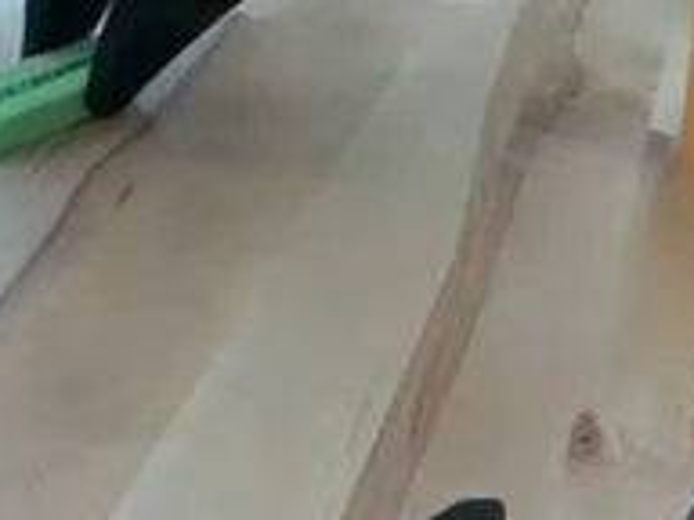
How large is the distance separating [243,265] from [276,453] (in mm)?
66

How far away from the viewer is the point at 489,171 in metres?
0.37

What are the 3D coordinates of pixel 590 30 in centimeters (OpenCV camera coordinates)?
(9.4, -8.9, 45.2)

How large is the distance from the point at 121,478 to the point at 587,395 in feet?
0.37

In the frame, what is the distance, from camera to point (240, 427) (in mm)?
281

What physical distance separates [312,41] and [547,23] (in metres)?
0.09

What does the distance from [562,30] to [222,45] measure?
0.415 ft

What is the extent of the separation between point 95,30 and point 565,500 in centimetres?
20.8

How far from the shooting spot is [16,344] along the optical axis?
0.30 meters

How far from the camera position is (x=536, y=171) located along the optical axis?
373 mm

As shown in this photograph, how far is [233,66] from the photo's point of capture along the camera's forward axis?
40.2cm

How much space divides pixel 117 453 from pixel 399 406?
0.208ft

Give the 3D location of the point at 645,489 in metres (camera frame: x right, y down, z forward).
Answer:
(0.071, 0.055, 0.274)

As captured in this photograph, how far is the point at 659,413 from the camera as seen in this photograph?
0.29 metres

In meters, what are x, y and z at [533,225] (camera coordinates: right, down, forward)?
(0.056, -0.011, 0.353)

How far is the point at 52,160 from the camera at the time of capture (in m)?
0.35

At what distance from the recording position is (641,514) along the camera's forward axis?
0.27 m

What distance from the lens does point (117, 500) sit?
26.3cm
